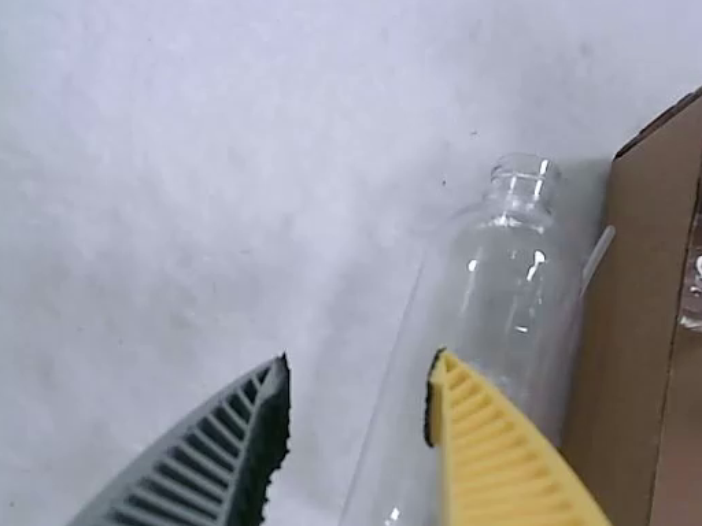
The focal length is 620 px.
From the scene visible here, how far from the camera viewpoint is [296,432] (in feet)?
0.57

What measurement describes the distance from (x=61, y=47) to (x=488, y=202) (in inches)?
5.54

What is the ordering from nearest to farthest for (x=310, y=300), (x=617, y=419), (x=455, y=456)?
1. (x=455, y=456)
2. (x=617, y=419)
3. (x=310, y=300)

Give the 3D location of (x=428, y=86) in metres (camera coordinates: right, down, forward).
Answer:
(0.025, -0.057, 0.205)

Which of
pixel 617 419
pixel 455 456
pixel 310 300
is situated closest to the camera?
pixel 455 456

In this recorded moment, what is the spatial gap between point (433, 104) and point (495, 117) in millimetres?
21

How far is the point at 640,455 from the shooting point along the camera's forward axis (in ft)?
0.46

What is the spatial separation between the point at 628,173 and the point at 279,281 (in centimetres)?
11.1

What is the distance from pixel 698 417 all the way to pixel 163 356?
0.16 metres

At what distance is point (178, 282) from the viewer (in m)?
0.18

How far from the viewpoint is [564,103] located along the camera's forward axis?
210mm

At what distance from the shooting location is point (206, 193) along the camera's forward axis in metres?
0.19

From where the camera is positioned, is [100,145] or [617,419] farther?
[100,145]

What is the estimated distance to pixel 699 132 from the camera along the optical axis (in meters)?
0.16

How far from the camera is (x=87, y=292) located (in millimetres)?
174

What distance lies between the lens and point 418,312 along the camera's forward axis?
18.5 centimetres

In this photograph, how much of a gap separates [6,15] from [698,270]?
0.23 meters

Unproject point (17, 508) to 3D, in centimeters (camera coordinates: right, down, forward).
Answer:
(-8.7, 6.4, 15.8)

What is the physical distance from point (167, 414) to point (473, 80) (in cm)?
14.2

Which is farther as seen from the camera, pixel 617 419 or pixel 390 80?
pixel 390 80

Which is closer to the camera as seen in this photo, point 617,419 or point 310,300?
point 617,419

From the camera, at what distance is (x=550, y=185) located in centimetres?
20.0

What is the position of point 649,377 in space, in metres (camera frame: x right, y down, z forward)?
(0.070, 0.027, 0.147)
